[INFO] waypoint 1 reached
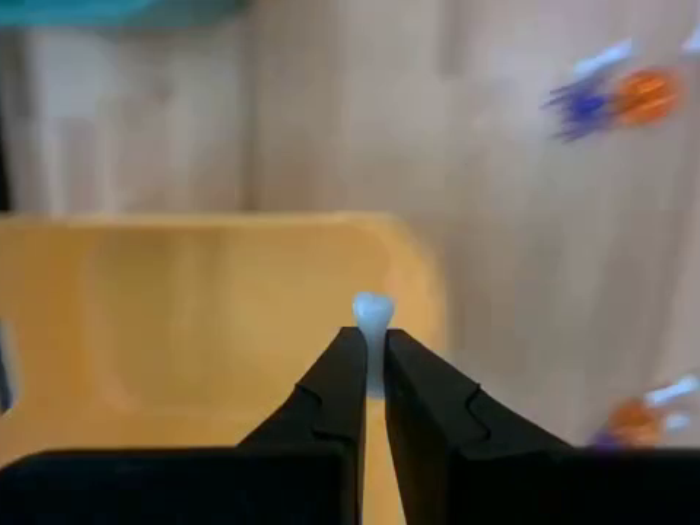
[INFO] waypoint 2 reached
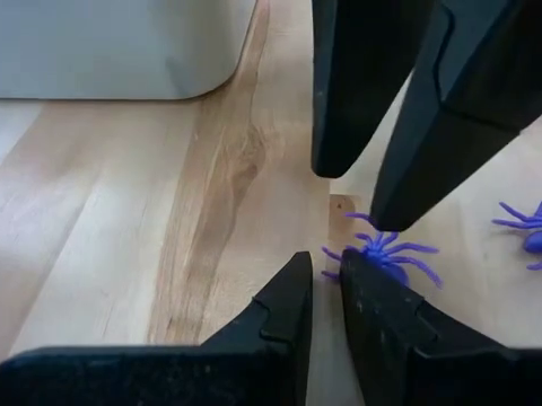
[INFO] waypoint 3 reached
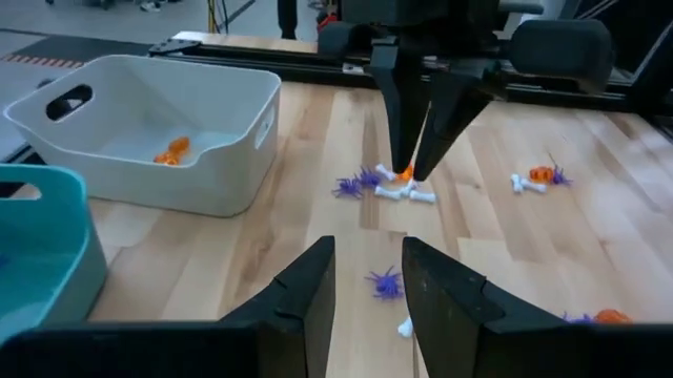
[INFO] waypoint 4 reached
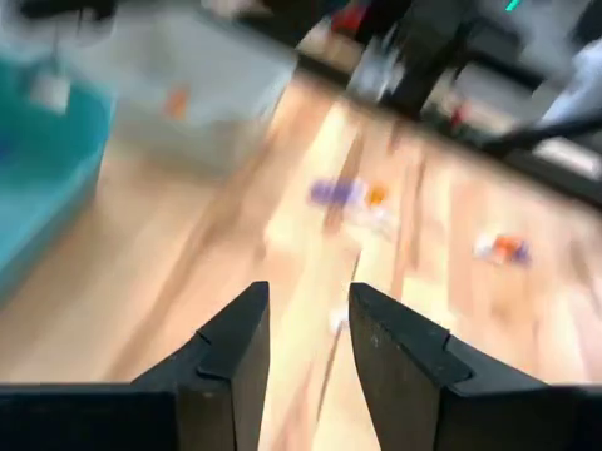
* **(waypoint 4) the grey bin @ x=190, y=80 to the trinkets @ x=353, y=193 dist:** 226 millimeters
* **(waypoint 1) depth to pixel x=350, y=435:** 60 millimeters
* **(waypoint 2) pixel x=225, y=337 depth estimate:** 60 millimeters
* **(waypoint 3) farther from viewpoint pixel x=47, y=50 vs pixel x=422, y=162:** pixel x=47, y=50
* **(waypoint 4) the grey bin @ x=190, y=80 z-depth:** 458 millimeters
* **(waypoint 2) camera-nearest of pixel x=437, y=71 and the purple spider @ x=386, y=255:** pixel x=437, y=71
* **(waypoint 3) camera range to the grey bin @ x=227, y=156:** 257 millimeters
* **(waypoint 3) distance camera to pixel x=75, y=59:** 2468 millimeters
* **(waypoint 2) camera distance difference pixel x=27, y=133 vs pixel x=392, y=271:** 52 millimeters
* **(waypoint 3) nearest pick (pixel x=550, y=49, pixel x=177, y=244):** pixel x=550, y=49
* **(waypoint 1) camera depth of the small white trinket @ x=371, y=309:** 107 millimeters
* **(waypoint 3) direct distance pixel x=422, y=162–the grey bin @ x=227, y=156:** 143 millimeters
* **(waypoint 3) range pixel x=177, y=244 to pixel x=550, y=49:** 282 millimeters
